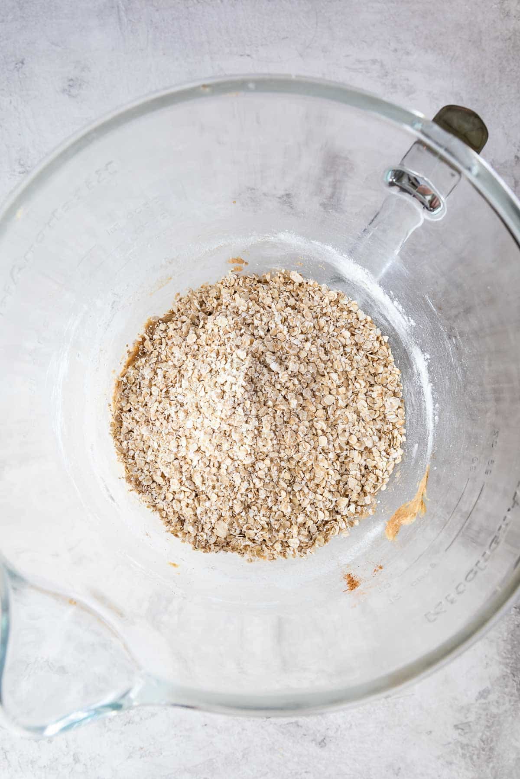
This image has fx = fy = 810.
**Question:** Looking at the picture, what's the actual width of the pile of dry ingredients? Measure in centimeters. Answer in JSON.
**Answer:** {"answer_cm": 13}

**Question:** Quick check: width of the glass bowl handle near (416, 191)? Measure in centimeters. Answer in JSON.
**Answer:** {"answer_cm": 3}

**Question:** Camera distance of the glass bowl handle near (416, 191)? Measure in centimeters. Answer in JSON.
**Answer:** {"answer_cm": 32}

